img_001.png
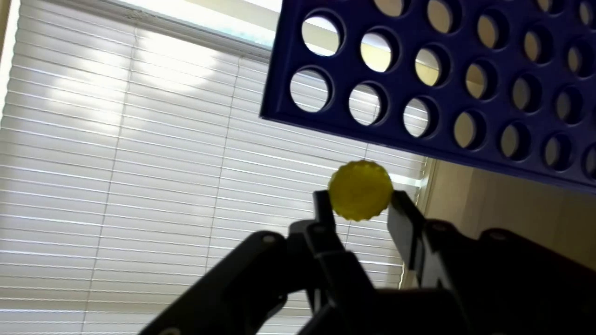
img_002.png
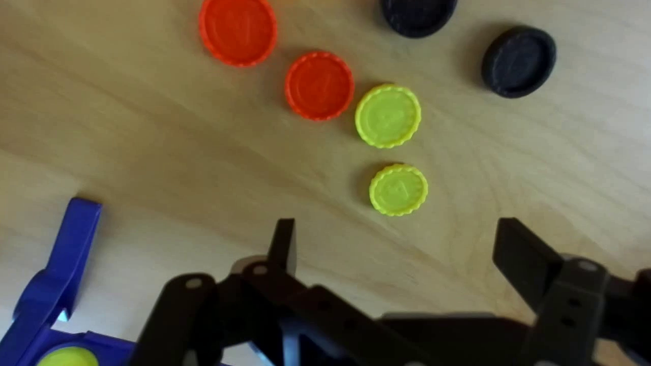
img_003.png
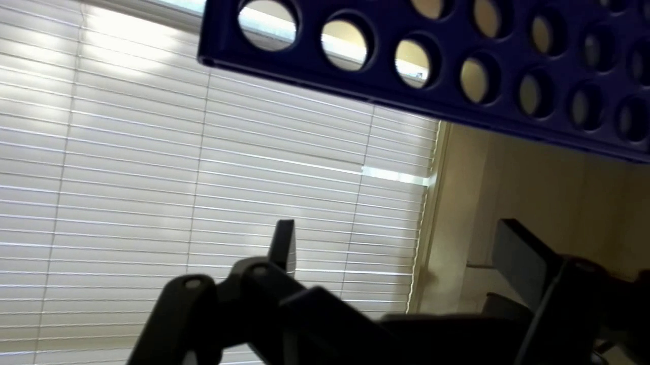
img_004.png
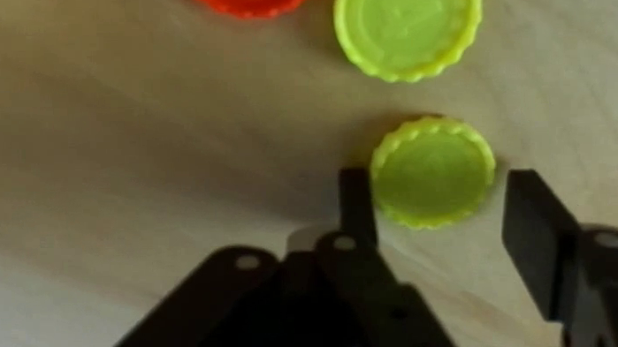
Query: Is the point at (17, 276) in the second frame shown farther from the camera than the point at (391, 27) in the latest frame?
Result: Yes.
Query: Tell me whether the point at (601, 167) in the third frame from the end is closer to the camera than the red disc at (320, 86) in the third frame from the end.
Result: No.
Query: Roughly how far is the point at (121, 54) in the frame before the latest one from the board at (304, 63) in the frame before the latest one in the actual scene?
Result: 22.4 in.
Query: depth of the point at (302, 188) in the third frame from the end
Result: 8.2 in.
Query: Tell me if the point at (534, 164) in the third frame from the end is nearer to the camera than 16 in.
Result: Yes.
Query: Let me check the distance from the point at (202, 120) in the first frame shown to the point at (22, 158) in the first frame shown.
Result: 12.4 in.
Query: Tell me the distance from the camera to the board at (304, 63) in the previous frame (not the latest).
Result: 6.4 in.
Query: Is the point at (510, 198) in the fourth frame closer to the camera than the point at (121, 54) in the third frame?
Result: Yes.
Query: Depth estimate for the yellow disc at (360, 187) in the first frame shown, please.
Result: 6.1 in.
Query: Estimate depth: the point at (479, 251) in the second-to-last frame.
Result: 35.7 in.
